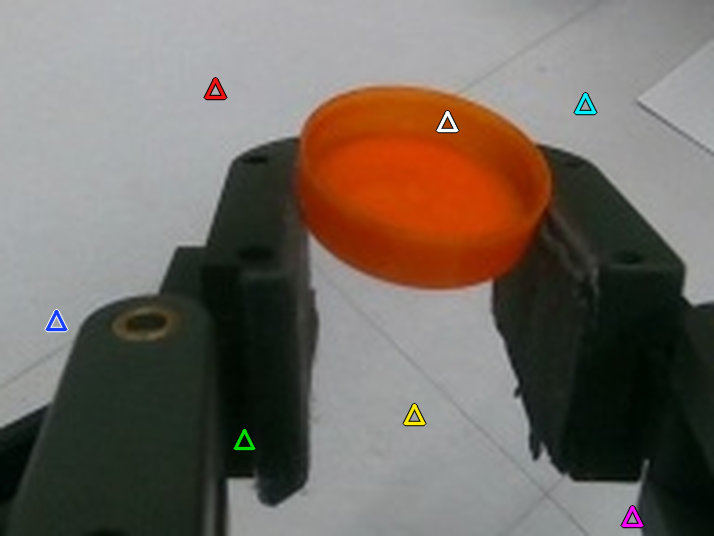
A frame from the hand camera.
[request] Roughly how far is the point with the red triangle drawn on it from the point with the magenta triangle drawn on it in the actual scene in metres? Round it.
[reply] approx. 0.15 meters
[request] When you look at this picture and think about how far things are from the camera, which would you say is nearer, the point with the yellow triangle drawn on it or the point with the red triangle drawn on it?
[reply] the point with the yellow triangle drawn on it
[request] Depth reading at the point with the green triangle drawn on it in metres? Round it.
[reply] approx. 0.09 meters
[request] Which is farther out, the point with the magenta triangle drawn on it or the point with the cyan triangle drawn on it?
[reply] the point with the cyan triangle drawn on it
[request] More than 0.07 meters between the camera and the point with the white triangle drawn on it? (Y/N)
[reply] Y
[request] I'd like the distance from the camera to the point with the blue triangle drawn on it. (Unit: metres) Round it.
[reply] approx. 0.18 meters
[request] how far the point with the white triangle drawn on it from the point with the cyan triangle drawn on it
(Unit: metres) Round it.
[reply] approx. 0.12 meters
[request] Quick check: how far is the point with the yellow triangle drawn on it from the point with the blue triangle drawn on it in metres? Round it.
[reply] approx. 0.08 meters
